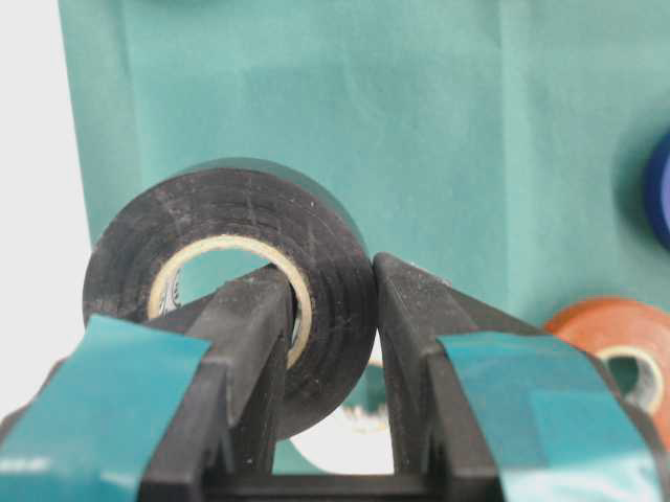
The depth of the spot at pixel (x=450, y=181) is 0.296 meters.
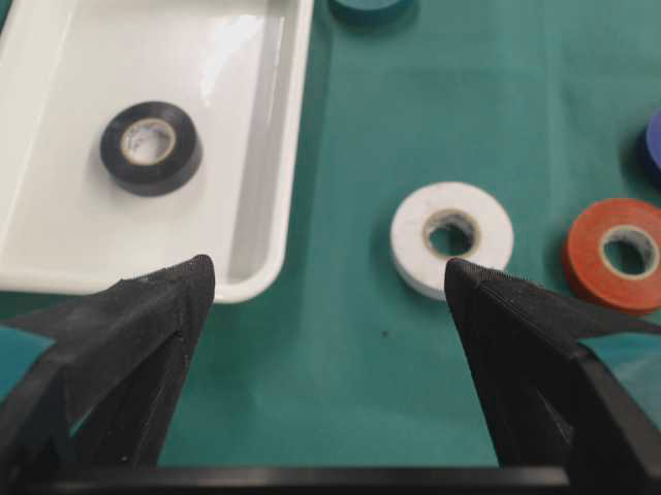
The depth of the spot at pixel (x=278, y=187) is 0.415 meters.
